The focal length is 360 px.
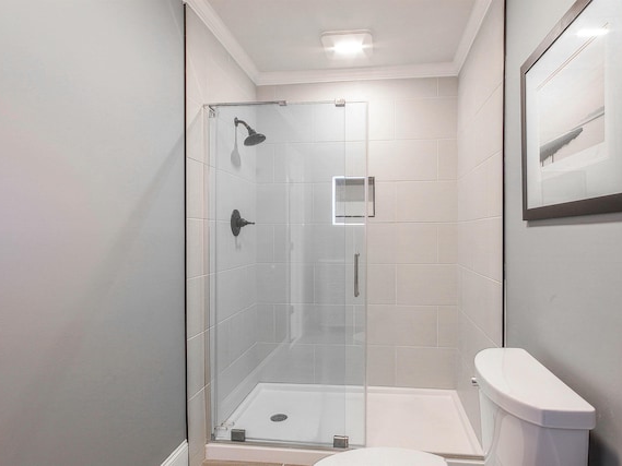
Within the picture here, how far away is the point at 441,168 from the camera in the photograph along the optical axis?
2.64 metres

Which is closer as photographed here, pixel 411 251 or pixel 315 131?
pixel 315 131

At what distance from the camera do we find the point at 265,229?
2092 millimetres

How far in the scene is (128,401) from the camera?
1.39 meters

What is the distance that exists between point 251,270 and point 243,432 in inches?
35.6

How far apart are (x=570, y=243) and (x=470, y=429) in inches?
60.2

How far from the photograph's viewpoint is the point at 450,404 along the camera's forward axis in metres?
2.50

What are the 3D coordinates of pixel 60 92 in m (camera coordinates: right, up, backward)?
(-0.74, 0.41, -1.08)

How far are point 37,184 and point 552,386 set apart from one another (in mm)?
1524

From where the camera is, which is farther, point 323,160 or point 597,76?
point 323,160

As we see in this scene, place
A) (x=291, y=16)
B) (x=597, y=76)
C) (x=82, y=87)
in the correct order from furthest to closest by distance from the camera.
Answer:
(x=291, y=16) > (x=82, y=87) > (x=597, y=76)

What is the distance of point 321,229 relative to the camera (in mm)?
2048

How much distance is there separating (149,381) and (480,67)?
229 centimetres

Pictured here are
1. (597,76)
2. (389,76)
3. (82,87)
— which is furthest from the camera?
(389,76)

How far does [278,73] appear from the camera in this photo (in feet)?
9.11

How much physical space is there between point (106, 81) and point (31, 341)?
0.86 m

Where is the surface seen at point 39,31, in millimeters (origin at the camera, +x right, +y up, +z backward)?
(-751, 560, -1016)

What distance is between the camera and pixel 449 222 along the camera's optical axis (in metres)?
2.62

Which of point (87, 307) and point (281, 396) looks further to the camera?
point (281, 396)

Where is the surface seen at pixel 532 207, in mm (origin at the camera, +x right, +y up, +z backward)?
(803, 91, -1291)

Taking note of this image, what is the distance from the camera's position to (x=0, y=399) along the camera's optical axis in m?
0.91

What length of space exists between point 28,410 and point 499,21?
2329 millimetres

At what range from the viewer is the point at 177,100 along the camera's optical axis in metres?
1.76
